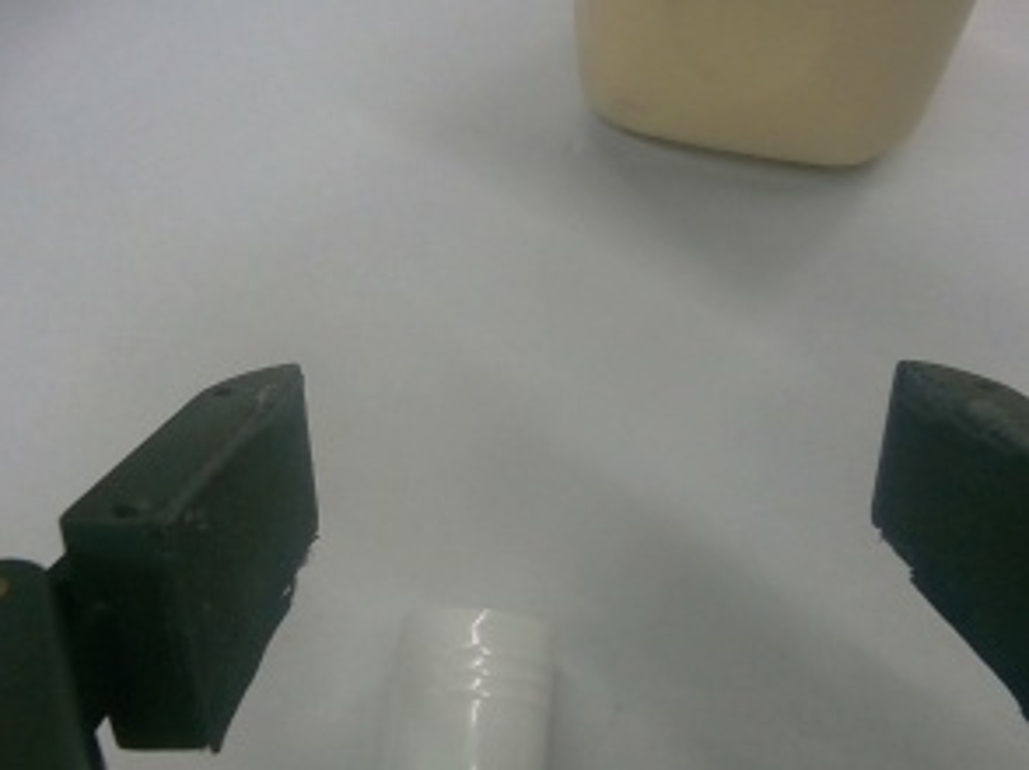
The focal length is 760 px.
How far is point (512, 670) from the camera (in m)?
0.116
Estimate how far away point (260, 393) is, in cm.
8.7
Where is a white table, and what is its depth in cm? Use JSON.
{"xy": [64, 204], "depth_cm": 20.2}
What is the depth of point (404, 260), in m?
0.183
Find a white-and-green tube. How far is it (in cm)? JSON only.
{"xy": [470, 726], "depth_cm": 11.1}
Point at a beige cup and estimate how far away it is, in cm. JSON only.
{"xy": [771, 75], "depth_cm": 15.6}
